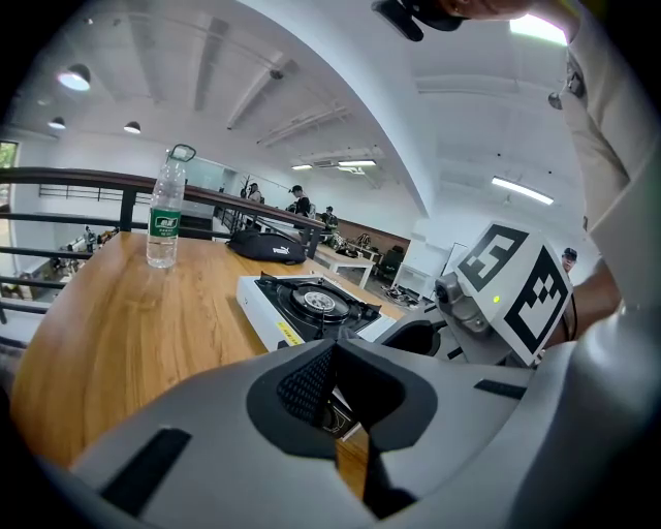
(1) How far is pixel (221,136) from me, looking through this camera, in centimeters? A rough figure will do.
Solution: 352
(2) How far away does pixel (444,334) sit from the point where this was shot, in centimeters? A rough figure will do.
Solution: 11
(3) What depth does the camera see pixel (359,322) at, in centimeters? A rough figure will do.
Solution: 29
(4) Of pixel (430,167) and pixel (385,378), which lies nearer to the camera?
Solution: pixel (385,378)
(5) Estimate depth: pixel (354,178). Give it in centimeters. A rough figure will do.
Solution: 492
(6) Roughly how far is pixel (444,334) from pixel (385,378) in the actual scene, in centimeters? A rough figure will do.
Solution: 9
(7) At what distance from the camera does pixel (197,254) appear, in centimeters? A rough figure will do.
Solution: 48
